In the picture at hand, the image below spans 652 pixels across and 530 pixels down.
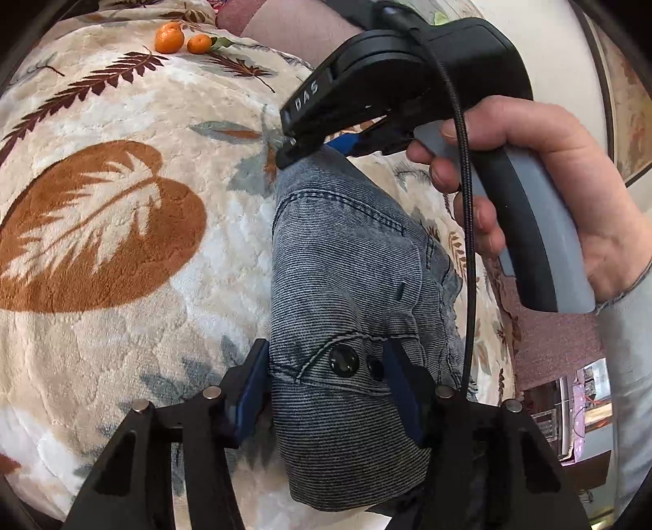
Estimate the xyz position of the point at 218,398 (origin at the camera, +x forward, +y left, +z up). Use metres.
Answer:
(0.072, 0.036, -0.040)

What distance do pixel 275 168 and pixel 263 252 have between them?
0.089 metres

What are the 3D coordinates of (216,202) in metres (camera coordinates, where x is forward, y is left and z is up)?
(0.144, 0.069, 0.049)

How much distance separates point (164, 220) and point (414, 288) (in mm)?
152

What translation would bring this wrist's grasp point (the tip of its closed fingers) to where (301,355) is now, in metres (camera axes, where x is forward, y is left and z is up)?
(-0.030, 0.010, 0.003)

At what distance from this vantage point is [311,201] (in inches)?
5.53

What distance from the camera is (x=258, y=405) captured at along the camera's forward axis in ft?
0.286

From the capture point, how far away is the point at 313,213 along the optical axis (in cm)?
13.7

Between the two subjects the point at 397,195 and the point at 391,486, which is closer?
the point at 391,486

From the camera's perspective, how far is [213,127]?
166 mm

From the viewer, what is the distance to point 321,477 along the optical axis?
7.8 centimetres

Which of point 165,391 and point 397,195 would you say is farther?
point 397,195

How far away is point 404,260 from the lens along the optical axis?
0.494 feet

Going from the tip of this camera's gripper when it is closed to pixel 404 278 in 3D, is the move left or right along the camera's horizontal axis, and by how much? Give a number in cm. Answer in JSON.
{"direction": "right", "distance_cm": 4.7}

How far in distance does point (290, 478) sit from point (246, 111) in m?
0.292

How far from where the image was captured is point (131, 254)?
0.312 ft

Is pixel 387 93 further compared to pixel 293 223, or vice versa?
pixel 293 223

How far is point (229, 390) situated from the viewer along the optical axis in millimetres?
78

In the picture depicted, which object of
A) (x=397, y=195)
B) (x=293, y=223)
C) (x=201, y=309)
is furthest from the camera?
(x=397, y=195)

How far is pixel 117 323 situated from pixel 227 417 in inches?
2.60

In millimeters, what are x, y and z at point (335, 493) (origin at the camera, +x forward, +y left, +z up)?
(74, -4, -86)

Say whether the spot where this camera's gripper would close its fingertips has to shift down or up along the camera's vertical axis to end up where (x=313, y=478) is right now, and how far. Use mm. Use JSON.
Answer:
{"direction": "down", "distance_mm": 46}

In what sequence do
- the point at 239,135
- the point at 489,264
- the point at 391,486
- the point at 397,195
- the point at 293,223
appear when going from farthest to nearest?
1. the point at 489,264
2. the point at 397,195
3. the point at 239,135
4. the point at 293,223
5. the point at 391,486

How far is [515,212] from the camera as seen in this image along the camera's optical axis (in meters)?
0.084

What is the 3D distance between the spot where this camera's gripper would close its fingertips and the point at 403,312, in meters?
0.048

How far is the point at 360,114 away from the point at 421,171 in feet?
1.568

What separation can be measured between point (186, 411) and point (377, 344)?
8.9 cm
